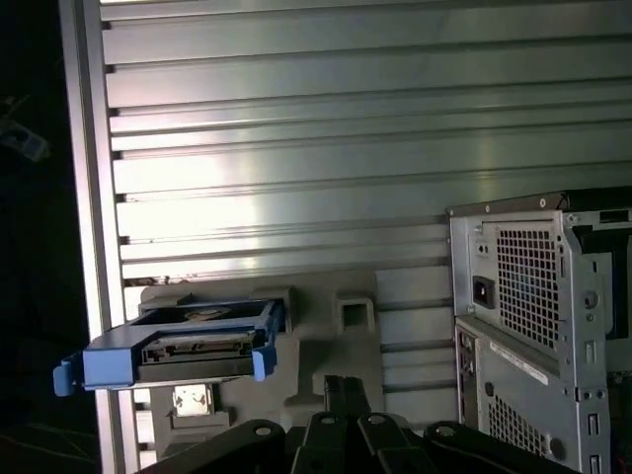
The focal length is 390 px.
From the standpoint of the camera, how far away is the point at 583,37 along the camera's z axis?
0.37 m

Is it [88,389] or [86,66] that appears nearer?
[88,389]

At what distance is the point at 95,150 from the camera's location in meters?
0.36

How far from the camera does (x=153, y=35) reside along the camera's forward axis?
14.16 inches

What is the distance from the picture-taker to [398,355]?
1.226 feet

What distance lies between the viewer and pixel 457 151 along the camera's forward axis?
368 mm

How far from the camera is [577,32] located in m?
0.37

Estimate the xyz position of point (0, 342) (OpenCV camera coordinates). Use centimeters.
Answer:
(-98.1, 31.1, 120.0)

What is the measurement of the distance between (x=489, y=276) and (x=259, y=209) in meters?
0.21

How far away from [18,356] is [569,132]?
4.965 ft

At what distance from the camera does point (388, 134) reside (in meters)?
0.37

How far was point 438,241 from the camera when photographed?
1.218 feet

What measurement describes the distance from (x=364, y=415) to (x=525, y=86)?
1.219 ft

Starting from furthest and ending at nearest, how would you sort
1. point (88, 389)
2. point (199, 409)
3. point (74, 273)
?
point (74, 273) → point (199, 409) → point (88, 389)

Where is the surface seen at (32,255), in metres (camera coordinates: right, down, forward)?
(-0.874, 0.041, 1.188)

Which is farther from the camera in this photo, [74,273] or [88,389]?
[74,273]

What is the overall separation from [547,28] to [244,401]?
0.45 metres
